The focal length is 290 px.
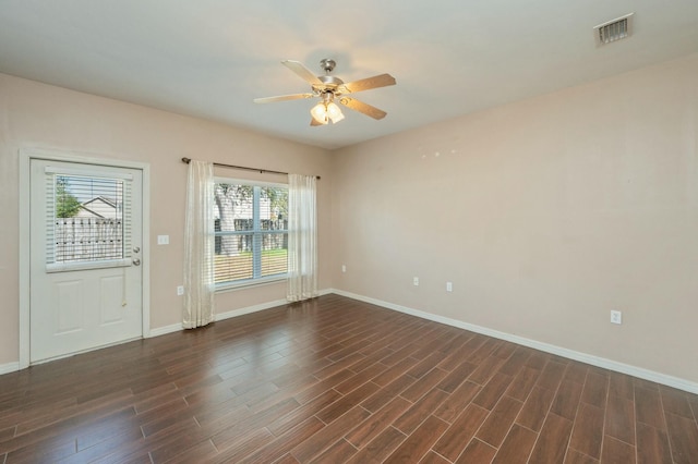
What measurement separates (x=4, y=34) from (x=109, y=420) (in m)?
2.91

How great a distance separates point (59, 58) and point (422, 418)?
13.5ft

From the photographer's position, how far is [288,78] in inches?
109

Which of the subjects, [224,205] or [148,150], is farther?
[224,205]

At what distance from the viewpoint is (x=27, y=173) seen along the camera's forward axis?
2791 mm

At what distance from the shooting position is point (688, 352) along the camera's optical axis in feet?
8.05

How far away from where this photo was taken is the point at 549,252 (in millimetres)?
3166

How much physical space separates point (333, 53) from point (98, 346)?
153 inches

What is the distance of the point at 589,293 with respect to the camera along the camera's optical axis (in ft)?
9.57

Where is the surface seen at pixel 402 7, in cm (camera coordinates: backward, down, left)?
(-188, -146, -35)

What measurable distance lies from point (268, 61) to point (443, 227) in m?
2.90

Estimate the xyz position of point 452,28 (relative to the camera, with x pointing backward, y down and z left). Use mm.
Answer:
(-2076, -1458, -739)

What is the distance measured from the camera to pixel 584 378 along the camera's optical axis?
2623mm

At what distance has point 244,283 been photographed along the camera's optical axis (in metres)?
4.43

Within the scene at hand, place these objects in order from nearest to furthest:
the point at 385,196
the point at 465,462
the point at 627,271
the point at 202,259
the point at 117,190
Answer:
the point at 465,462 → the point at 627,271 → the point at 117,190 → the point at 202,259 → the point at 385,196

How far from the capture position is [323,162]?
5.49 m

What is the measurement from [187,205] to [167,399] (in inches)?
92.5

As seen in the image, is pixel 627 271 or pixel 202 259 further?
pixel 202 259

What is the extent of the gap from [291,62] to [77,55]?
199 cm

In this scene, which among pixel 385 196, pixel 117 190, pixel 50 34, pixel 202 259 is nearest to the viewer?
pixel 50 34

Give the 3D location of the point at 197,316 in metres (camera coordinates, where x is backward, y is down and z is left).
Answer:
(-3.85, 1.12, 2.01)

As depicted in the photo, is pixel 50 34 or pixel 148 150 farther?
pixel 148 150

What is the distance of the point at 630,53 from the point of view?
238 centimetres
